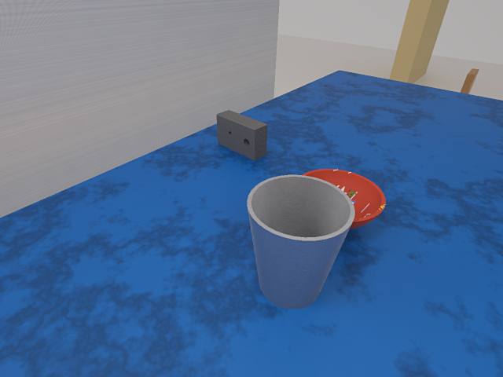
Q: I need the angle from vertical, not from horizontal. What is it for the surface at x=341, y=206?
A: ~8 deg.
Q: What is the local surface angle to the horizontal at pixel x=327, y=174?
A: ~67 deg.
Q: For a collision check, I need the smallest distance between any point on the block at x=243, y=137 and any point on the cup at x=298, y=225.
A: ~18.2 cm.
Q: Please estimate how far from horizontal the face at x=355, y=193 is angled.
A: ~53 deg.
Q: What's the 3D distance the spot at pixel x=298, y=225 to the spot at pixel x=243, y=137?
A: ~20.9 cm.
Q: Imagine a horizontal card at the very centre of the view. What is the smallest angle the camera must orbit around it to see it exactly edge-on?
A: ~35 deg.
